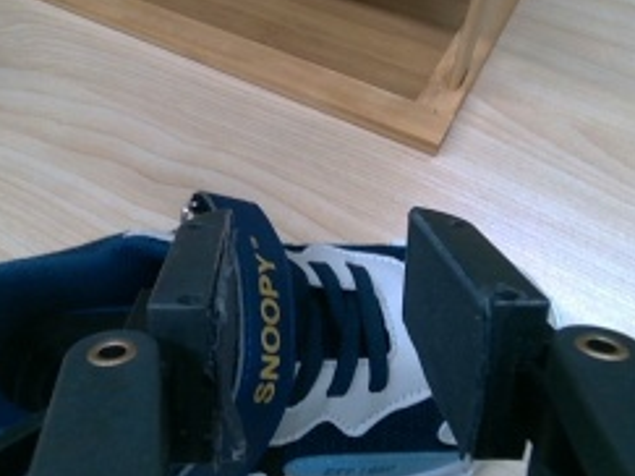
What depth does the camera see pixel (92, 37) at?
0.330 m.
What's the z-distance of the navy strap at (262, 323) from the camera?
0.152 m.
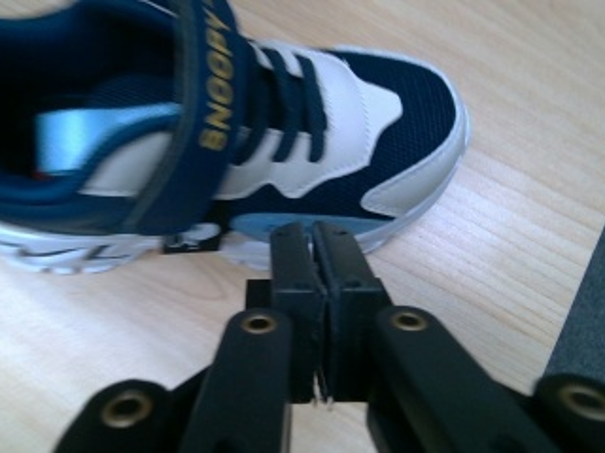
What depth does the camera see the shoe at (186, 142) at?
0.109 m.
What's the z-distance of pixel (208, 87) from the camera?
0.111 m.
